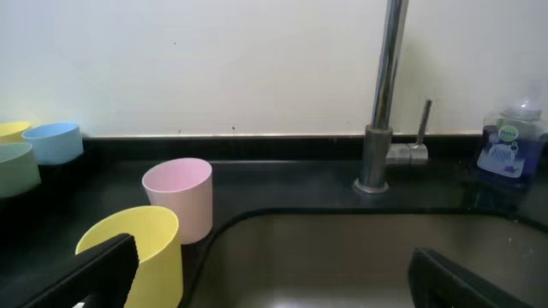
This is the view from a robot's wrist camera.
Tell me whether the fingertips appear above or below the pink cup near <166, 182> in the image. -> The fingertips appear below the pink cup near <166, 182> in the image.
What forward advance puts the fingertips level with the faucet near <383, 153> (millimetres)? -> In the gripper's forward direction, the gap from the tips to the faucet near <383, 153> measures 268 mm.
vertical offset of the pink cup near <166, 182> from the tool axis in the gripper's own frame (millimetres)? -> The gripper's vertical error to the pink cup near <166, 182>, expressed in its own frame, is 106 mm down.
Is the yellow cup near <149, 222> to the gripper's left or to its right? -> With respect to the fingers, the yellow cup near <149, 222> is located on the left.
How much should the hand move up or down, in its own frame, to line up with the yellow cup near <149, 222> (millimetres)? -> The TCP, moving up or down in gripper coordinates to center on the yellow cup near <149, 222>, needs to go 102 mm down.
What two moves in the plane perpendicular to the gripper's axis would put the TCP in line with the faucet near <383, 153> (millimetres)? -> The sideways and vertical offset from the gripper's axis to the faucet near <383, 153> is 144 mm right and 99 mm down.
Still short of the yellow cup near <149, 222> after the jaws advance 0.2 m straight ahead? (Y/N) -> N.
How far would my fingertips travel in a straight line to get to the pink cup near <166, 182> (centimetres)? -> From the fingertips, the distance to the pink cup near <166, 182> comes to 26.3 cm.
